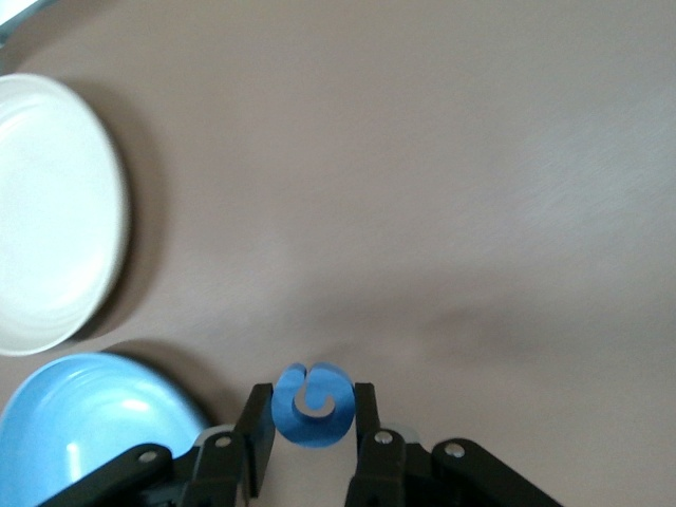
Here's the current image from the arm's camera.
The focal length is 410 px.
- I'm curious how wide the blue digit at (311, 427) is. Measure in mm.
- 29 millimetres
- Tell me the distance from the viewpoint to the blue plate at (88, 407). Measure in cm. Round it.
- 29 centimetres
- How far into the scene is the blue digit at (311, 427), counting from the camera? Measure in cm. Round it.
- 15 centimetres
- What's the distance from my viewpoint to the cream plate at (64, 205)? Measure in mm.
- 298 millimetres
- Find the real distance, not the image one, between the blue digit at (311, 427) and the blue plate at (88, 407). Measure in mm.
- 226 millimetres
